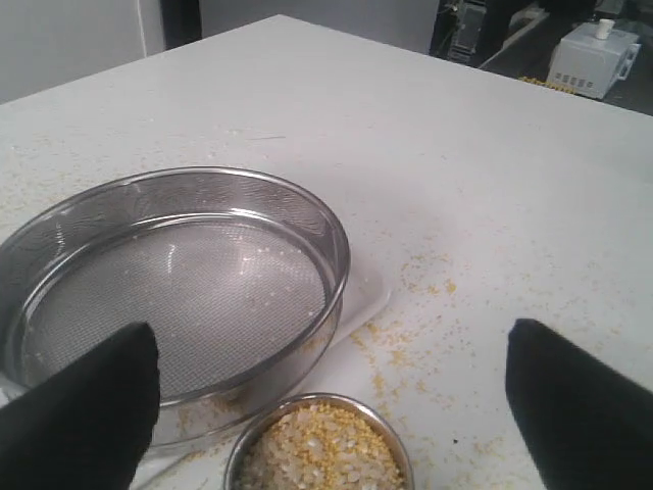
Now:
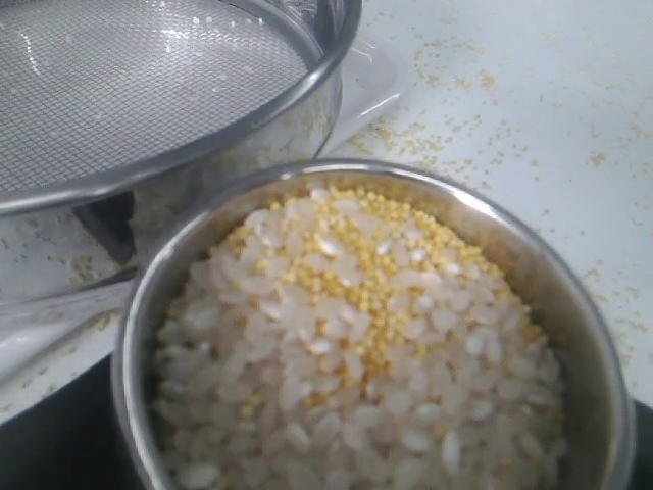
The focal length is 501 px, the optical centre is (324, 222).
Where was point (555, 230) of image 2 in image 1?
[478, 406]
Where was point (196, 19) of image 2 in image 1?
[259, 249]
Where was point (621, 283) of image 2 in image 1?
[516, 447]
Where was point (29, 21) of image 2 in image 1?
[163, 251]
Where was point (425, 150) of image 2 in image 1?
[399, 342]
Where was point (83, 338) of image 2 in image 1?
[184, 466]
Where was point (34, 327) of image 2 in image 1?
[162, 459]
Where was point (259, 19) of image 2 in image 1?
[298, 250]
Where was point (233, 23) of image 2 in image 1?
[281, 252]
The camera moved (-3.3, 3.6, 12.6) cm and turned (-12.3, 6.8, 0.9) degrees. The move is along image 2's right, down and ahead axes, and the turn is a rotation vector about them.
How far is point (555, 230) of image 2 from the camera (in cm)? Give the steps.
In image 1: (478, 406)
Lens distortion: small
Corrected for the turn = (478, 406) rotated by (12.3, -6.8, -0.9) degrees = (410, 286)
Disparity in x = 410 - 555 = -145 px
Pixels from centre = 410 - 324 = 86 px
Depth = (focal length × move right - pixels from centre × move ahead) / disparity = (501 × (-3.3) - 86 × 12.6) / (-145) = (-1653.3 - 1083.6) / (-145) = -2736.9 / (-145) = 18.9 cm
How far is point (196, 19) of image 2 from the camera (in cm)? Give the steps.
In image 1: (259, 249)
Lens distortion: small
Corrected for the turn = (259, 249) rotated by (12.3, -6.8, -0.9) degrees = (196, 142)
Disparity in y = 142 - 19 = 123 px
Pixels from centre = 142 - 222 = -80 px
Depth = (focal length × move down - pixels from centre × move ahead) / disparity = (501 × 3.6 - (-80) × 12.6) / 123 = (1803.6 - (-1008)) / 123 = 2811.6 / 123 = 22.9 cm
